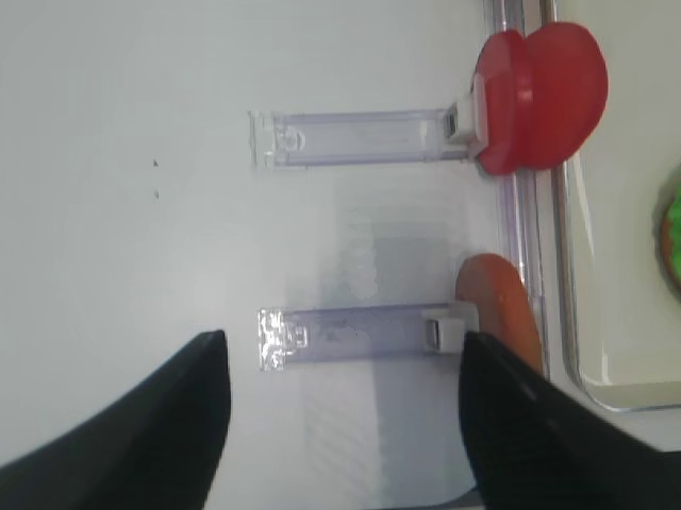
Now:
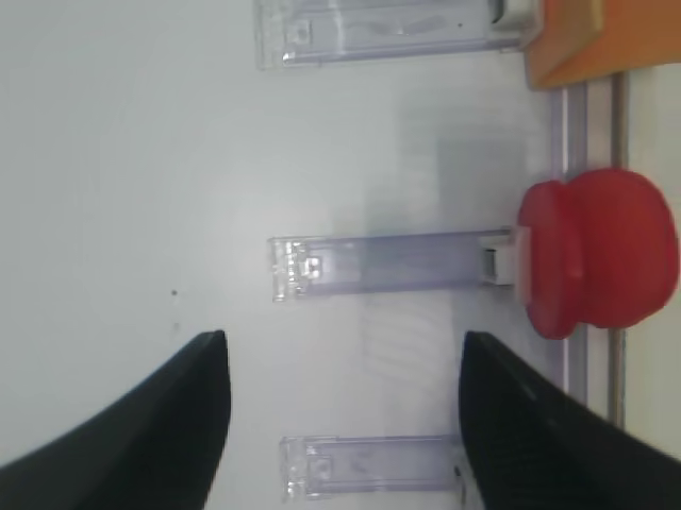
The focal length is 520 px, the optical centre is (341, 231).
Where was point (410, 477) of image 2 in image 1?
[378, 342]
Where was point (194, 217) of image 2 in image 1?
[175, 93]
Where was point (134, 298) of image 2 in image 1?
[112, 169]
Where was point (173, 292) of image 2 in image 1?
[152, 165]
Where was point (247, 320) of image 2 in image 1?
[224, 191]
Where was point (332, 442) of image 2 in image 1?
[304, 309]
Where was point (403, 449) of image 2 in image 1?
[372, 315]
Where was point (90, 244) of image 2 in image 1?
[71, 116]
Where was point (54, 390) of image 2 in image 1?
[20, 262]
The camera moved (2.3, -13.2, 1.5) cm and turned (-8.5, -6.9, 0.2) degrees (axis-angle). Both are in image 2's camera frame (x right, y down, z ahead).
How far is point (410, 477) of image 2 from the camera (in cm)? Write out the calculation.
In image 1: (378, 342)
Lens distortion: small
Without the rotation = (378, 342) rotated by (8.5, 6.9, -0.2) degrees = (441, 264)
Shift in y = 264 - 477 = -213 px
Pixels from centre = 264 - 231 = 33 px
Depth = (focal length * move down - pixels from centre * move ahead) / shift = (520 * (-13.2) - 33 * 1.5) / (-213) = (-6864 - 49.5) / (-213) = -6913.5 / (-213) = 32.5 cm
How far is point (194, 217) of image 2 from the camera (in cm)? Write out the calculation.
In image 1: (175, 93)
Lens distortion: small
Without the rotation = (175, 93) rotated by (8.5, 6.9, -0.2) degrees = (235, 13)
Shift in y = 13 - 217 = -204 px
Pixels from centre = 13 - 231 = -218 px
Depth = (focal length * move down - pixels from centre * move ahead) / shift = (520 * (-13.2) - (-218) * 1.5) / (-204) = (-6864 - (-327)) / (-204) = -6537 / (-204) = 32.0 cm
